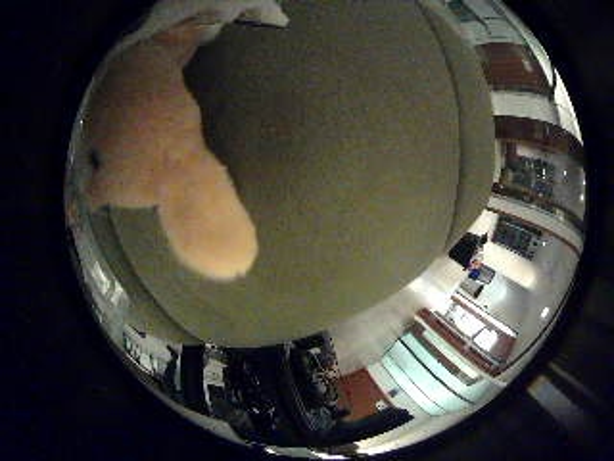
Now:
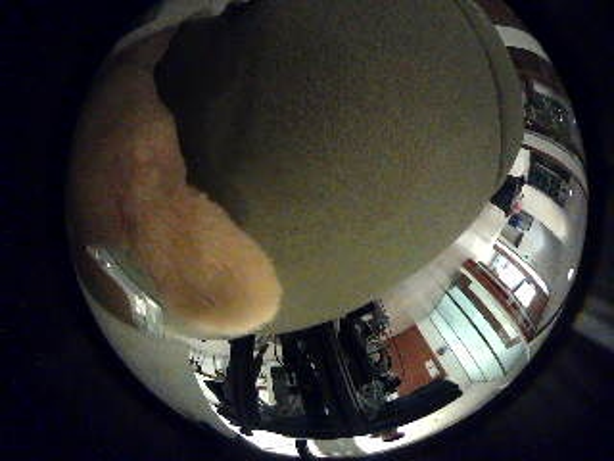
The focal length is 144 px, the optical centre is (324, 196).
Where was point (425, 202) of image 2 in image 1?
[369, 259]
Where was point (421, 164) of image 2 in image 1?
[369, 235]
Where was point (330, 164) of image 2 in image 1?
[312, 230]
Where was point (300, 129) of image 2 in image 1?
[300, 209]
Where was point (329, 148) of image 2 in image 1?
[313, 222]
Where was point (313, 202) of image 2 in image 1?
[296, 250]
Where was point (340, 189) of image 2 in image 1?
[314, 245]
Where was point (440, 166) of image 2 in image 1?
[384, 237]
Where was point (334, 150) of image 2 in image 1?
[316, 224]
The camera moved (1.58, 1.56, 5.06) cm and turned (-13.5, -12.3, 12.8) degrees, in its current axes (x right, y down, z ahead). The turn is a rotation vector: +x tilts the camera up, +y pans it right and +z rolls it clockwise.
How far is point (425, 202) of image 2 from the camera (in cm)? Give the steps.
Same point in image 1: (369, 259)
Lens distortion: too large to triangulate
Estimated depth ~ 10.6 cm
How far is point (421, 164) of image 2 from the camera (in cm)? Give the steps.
Same point in image 1: (369, 235)
Lens distortion: too large to triangulate
Estimated depth ~ 8.9 cm
